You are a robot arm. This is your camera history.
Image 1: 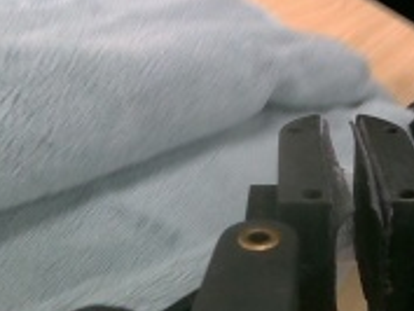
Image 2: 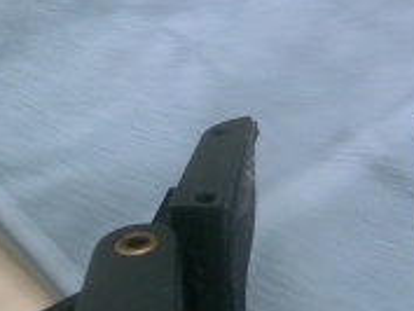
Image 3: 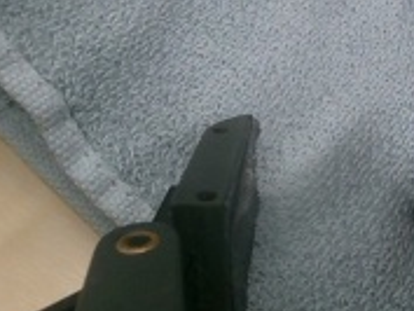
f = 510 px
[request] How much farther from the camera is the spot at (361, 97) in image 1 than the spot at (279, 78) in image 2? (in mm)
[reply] 94 millimetres
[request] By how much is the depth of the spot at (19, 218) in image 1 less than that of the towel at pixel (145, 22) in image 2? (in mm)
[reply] 46 millimetres
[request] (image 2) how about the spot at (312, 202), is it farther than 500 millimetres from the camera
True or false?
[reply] False
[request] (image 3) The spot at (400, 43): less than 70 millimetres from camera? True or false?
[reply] False
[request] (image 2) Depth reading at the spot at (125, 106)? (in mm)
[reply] About 220 millimetres
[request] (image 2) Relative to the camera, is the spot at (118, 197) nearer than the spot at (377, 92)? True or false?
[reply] True
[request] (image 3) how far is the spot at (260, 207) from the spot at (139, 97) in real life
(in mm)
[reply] About 32 millimetres
